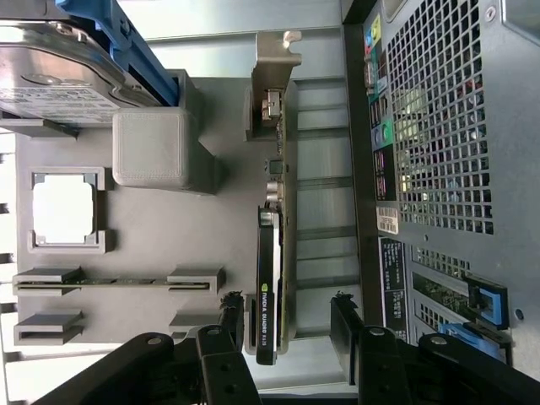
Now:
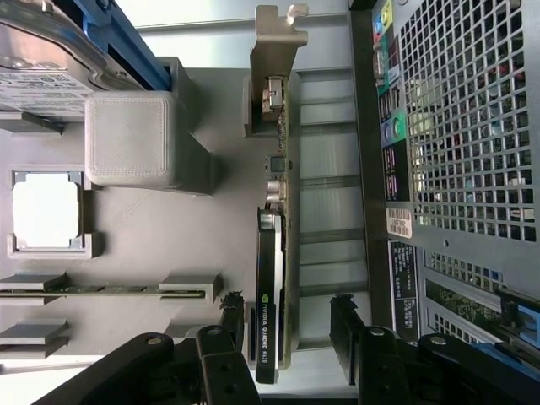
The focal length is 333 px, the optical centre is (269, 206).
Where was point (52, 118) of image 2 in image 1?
[69, 124]
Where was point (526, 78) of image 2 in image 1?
[484, 96]
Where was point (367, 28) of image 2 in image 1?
[359, 40]
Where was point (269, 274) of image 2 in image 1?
[268, 266]
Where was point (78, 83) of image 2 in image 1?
[98, 95]
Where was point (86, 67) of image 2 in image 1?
[108, 83]
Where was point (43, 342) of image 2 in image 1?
[61, 329]
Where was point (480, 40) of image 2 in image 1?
[450, 61]
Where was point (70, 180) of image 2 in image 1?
[85, 181]
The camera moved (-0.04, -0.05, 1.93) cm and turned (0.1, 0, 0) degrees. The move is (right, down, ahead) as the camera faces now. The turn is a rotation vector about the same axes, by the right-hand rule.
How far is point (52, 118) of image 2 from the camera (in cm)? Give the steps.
Same point in image 1: (69, 124)
Lens distortion: small
Corrected for the turn = (69, 124) rotated by (-0.1, 0, 0) degrees = (69, 125)
Disparity in x = 69 - 52 = 17 px
Pixels from centre = 69 - 269 = -200 px
Depth = (focal length * move right - pixels from centre * move ahead) / disparity = (333 * (-0.04) - (-200) * 1.93) / 17 = (-13.32 - (-386)) / 17 = 372.68 / 17 = 21.9 cm
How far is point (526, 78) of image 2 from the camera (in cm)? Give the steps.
Same point in image 1: (484, 96)
Lens distortion: small
Corrected for the turn = (484, 96) rotated by (-0.1, 0, 0) degrees = (484, 97)
Disparity in x = 484 - 526 = -42 px
Pixels from centre = 484 - 269 = 215 px
Depth = (focal length * move right - pixels from centre * move ahead) / disparity = (333 * (-0.04) - 215 * 1.93) / (-42) = (-13.32 - 414.95) / (-42) = -428.27 / (-42) = 10.2 cm
